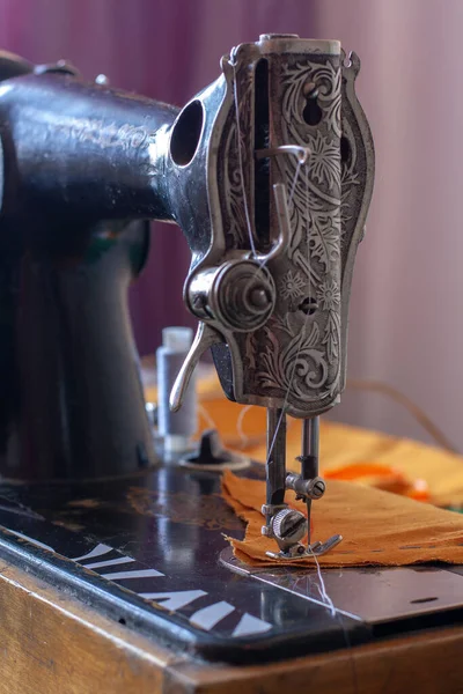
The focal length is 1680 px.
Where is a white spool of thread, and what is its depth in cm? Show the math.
Location: (166, 379)
Opposite edges: (173, 327), (177, 452)
Size in the image = sqrt((177 - 173)**2 + (452 - 327)**2) = 125 px
Physical size ~ 5.6 cm
Depth = focal length * physical size / size in the image = 1680 * 5.6 / 125 = 75.3 cm
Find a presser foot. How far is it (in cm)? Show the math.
Location: (307, 549)
Opposite edges: (266, 555), (342, 539)
Size in the image = sqrt((342 - 266)**2 + (555 - 539)**2) = 78 px
Physical size ~ 2.5 cm
Depth = focal length * physical size / size in the image = 1680 * 2.5 / 78 = 53.8 cm
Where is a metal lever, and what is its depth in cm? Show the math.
Location: (191, 362)
Opposite edges: (170, 408), (210, 326)
Size in the image = sqrt((210 - 170)**2 + (408 - 326)**2) = 91 px
Physical size ~ 2.8 cm
Depth = focal length * physical size / size in the image = 1680 * 2.8 / 91 = 51.7 cm
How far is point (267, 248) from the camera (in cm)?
52.3
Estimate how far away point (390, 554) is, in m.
0.533
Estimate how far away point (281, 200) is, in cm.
50.7
